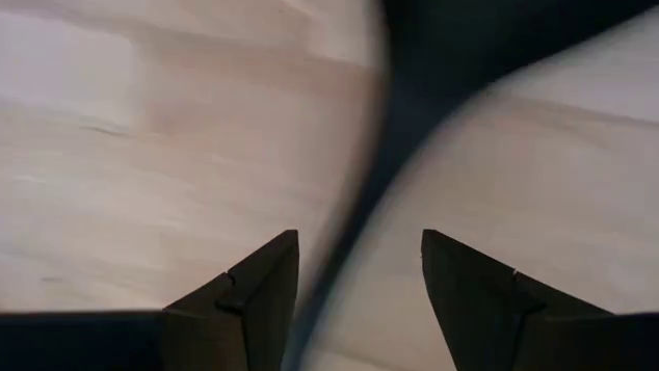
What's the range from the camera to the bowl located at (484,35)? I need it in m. 0.127 m.
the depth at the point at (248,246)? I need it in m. 0.171 m.
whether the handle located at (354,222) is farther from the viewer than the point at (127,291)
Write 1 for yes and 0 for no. 0
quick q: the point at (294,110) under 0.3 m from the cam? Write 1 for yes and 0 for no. 1
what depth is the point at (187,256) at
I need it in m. 0.180 m.
